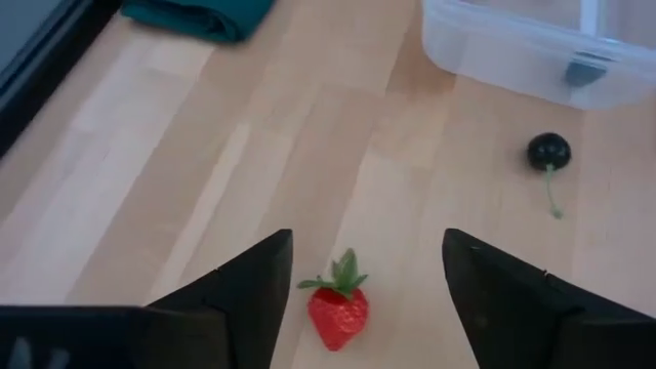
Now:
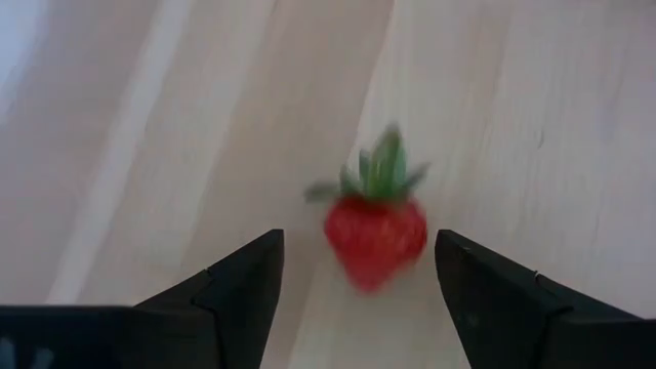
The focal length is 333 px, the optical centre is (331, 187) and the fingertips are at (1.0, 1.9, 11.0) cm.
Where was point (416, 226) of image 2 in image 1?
[359, 309]
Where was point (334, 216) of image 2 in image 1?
[314, 301]
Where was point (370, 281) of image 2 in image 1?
[334, 344]
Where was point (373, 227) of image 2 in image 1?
[337, 309]
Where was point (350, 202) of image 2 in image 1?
[323, 292]
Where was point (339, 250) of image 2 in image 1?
[316, 323]
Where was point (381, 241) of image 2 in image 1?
[339, 317]
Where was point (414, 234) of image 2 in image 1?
[358, 314]
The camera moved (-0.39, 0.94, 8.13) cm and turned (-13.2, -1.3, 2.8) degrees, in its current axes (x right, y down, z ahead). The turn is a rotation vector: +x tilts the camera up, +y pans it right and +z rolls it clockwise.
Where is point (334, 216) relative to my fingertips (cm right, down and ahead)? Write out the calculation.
Match in image 1: (314, 301)
Lens distortion: small
Without the rotation = (314, 301) rotated by (13.2, 1.3, -2.8) degrees = (326, 221)
Parallax in x = 326 - 334 = -8 px, too small to triangulate
Estimated depth ≈ 11.0 cm
Right of the camera = (x - centre x) × depth / focal length = (334 - 331) × 11.0 / 333 = 0.1 cm
Down from the camera = (y - centre y) × depth / focal length = (216 - 187) × 11.0 / 333 = 1.0 cm
Offset = (right, down, depth) - fingertips = (0.1, 1.0, 11.0) - (1.0, 1.9, 11.0) = (-0.9, -0.9, 0.0) cm
Between the fingers? yes
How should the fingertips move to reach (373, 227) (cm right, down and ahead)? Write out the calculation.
Match in image 1: (337, 309)
Lens distortion: small
Without the rotation = (337, 309) rotated by (13.2, 1.3, -2.8) degrees = (348, 227)
Parallax in x = 348 - 373 = -25 px
Pixels from centre = 348 - 331 = 17 px
Depth = (focal length × move right - pixels from centre × move ahead) / parallax = (333 × (-0.39) - 17 × 8.13) / (-25) = (-129.87 - 138.21) / (-25) = -268.08 / (-25) = 10.7 cm
Right of the camera = (x - centre x) × depth / focal length = (373 - 331) × 10.7 / 333 = 1.3 cm
Down from the camera = (y - centre y) × depth / focal length = (227 - 187) × 10.7 / 333 = 1.3 cm
Offset = (right, down, depth) - fingertips = (1.3, 1.3, 10.7) - (1.0, 1.9, 11.0) = (0.3, -0.6, -0.3) cm
Between the fingers? yes
